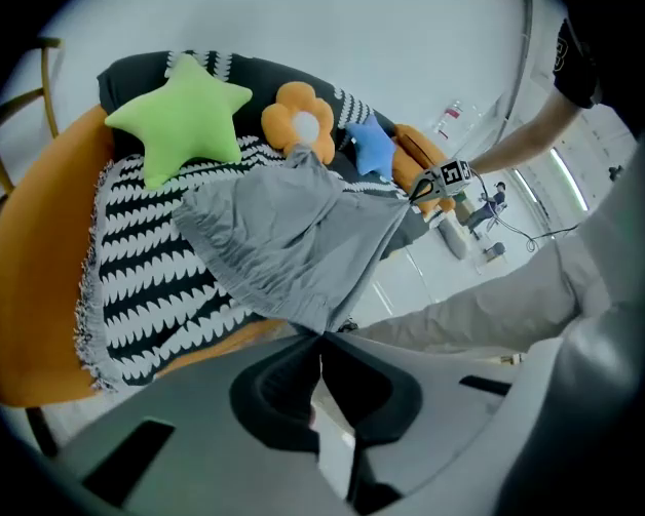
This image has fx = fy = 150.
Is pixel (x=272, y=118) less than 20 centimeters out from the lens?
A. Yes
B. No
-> B. No
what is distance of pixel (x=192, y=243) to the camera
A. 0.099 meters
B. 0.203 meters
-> B. 0.203 meters
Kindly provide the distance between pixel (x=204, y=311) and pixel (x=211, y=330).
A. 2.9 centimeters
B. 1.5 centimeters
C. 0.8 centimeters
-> A. 2.9 centimeters
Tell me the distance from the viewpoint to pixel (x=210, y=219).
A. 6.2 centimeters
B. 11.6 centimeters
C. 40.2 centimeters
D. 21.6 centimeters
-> D. 21.6 centimeters
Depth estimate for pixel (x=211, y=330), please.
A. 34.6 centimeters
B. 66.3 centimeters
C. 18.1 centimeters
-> C. 18.1 centimeters
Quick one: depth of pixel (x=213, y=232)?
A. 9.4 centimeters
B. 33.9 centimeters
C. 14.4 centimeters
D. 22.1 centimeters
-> D. 22.1 centimeters
